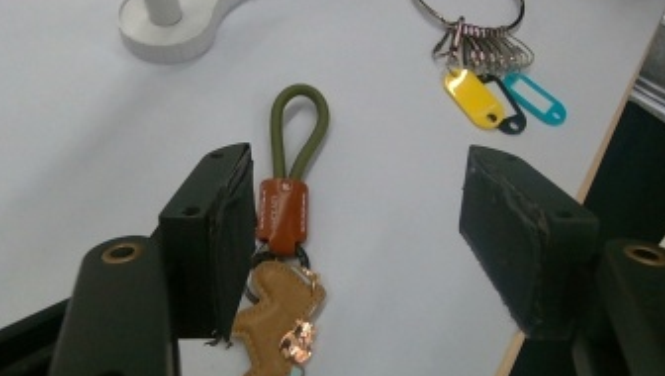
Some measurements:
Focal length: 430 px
How far from the camera would you say the spot at 574,145 is? Reply in plain English. Answer: Its depth is about 0.277 m.
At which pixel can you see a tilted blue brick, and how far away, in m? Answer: The camera can't see the tilted blue brick from here.
How far away does the leather keychain sit from the point where this was shot? Reply in plain English. Answer: Roughly 0.203 m.
